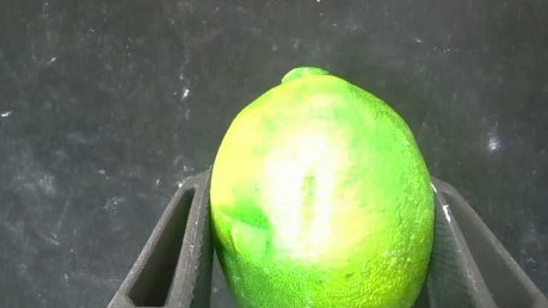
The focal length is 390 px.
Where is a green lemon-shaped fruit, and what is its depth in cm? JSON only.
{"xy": [321, 193], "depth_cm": 8.6}
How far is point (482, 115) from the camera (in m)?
0.142
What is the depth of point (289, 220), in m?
0.088
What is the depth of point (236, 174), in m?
0.097
